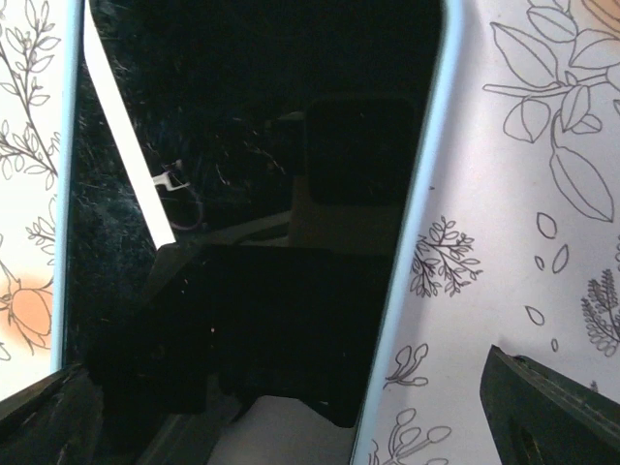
1. How far is it from the fingertips to the phone at (265, 126), in millimeters?
59 millimeters
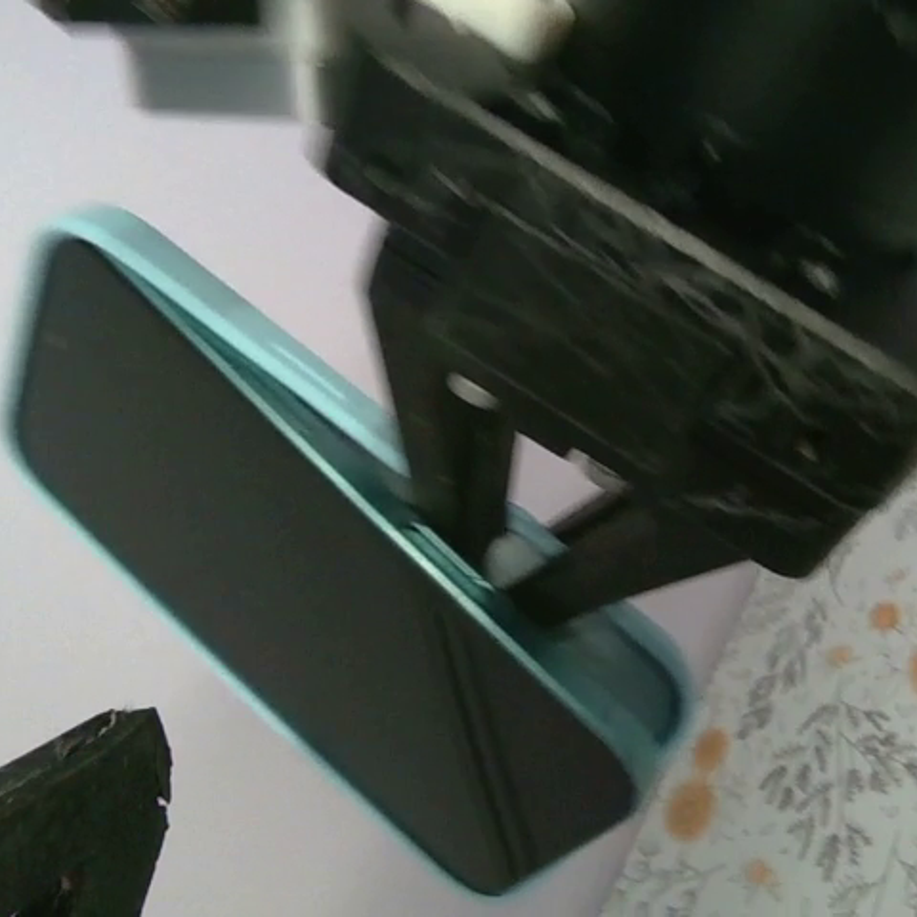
2. How far is it from the fingertips to the phone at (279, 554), in millimeters?
79 millimeters
